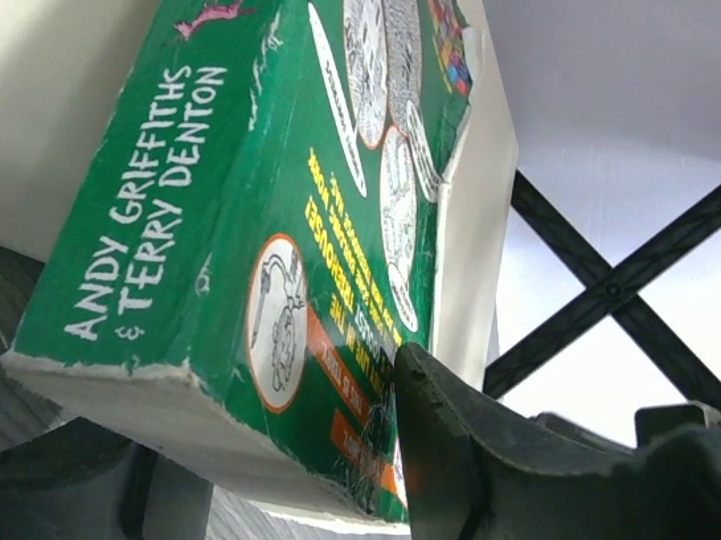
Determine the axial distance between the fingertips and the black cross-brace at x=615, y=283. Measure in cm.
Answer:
20.2 cm
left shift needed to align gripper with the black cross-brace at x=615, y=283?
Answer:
no
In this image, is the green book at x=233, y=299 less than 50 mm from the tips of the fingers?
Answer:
no
